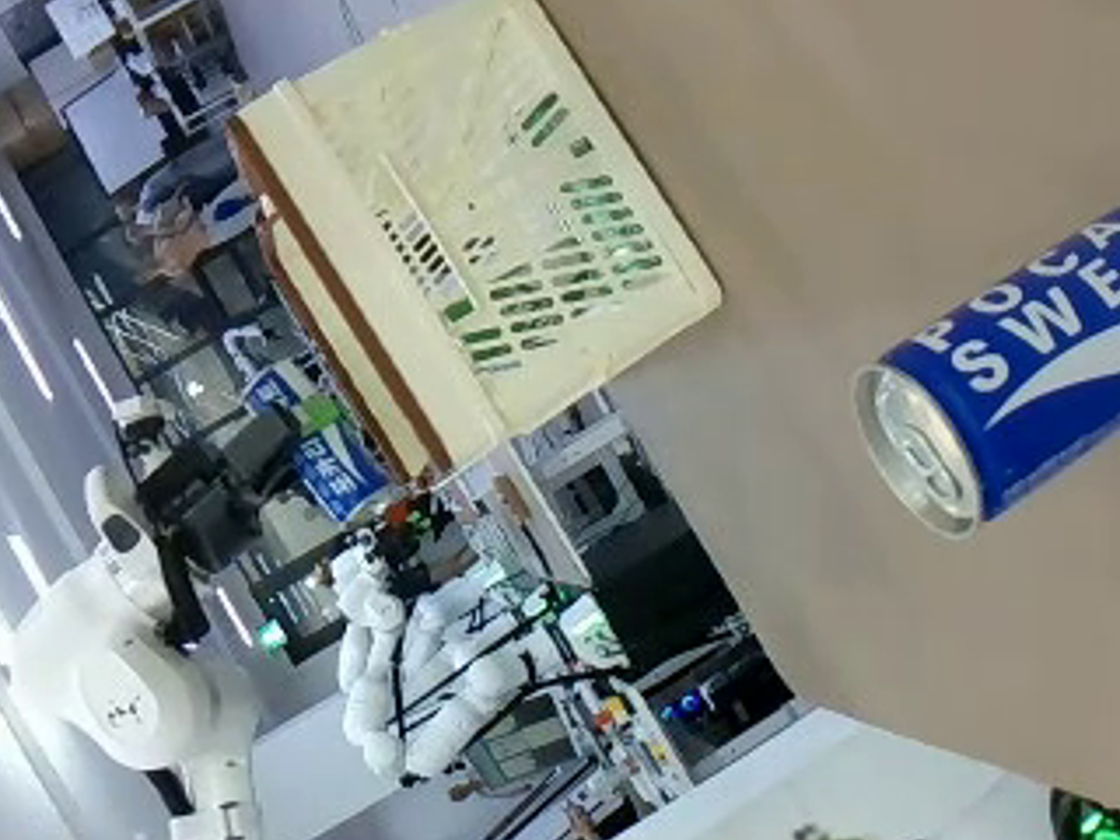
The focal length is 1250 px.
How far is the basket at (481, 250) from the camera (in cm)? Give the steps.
Physical size ≈ 24.9 cm
Edge pixels: (358, 51), (569, 402)
Size in pixels = √((569 - 358)² + (402 - 51)²) = 410 px
Distance from the camera = focal length × physical size / size in pixels = 1250 × 24.9 / 410 = 75.9 cm
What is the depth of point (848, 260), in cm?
57.6
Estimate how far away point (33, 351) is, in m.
5.714
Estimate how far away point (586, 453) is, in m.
3.987
